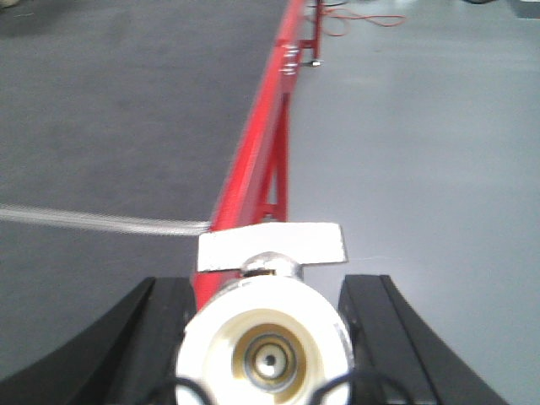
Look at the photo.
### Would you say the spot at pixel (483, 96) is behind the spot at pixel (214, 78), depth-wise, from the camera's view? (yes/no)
yes

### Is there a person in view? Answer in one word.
No

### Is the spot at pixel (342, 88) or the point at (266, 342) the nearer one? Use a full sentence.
Between the spot at pixel (342, 88) and the point at (266, 342), the one more in the foreground is the point at (266, 342).

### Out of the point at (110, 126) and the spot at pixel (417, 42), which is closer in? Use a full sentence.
Of the point at (110, 126) and the spot at pixel (417, 42), the camera is closer to the point at (110, 126).

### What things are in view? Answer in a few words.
Red metal frame, round metallic object, black gripper fingers, thin red cable

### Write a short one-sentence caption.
A gripper's black fingers sit around a shiny round object in front of a red metal frame.

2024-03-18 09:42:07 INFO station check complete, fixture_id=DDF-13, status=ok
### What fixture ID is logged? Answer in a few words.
DDF-13

